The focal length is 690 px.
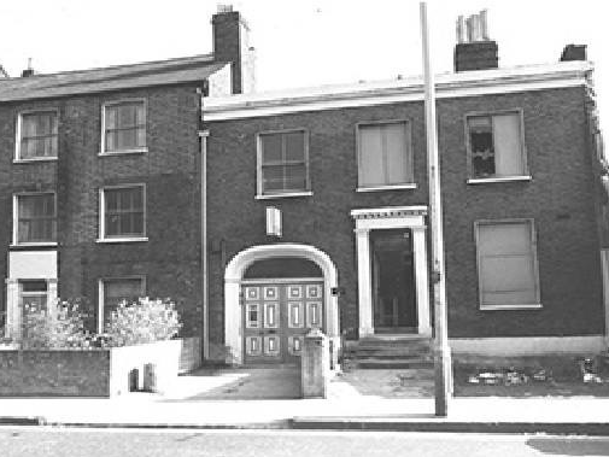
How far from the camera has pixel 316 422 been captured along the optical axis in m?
11.0

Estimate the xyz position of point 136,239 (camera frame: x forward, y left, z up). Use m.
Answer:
(20.95, 5.12, -0.33)

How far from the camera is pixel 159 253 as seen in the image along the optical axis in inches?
817

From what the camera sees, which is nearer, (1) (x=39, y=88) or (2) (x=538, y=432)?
(2) (x=538, y=432)

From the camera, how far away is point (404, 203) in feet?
64.0

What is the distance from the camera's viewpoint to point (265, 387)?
15.2 metres

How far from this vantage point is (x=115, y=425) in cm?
1139

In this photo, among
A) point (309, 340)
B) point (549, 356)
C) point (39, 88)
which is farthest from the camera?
point (39, 88)

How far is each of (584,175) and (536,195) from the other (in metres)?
1.30

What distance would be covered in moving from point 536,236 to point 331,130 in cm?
635

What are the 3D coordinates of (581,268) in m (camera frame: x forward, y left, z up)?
(18.31, -7.16, -1.03)

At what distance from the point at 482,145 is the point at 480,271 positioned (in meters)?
3.53

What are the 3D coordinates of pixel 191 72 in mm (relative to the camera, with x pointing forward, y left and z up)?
(22688, 3736, 5125)

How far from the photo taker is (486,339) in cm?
1854

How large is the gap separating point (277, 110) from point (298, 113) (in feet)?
2.05

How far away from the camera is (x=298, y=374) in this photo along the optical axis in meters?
16.6

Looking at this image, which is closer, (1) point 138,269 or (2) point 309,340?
(2) point 309,340

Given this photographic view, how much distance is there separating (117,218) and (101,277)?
191cm

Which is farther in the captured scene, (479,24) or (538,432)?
(479,24)

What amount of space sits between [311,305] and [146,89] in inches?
333

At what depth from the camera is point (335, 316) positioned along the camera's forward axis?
19.3 meters

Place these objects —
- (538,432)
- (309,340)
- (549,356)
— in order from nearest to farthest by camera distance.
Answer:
(538,432) → (309,340) → (549,356)

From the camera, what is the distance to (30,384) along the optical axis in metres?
14.6
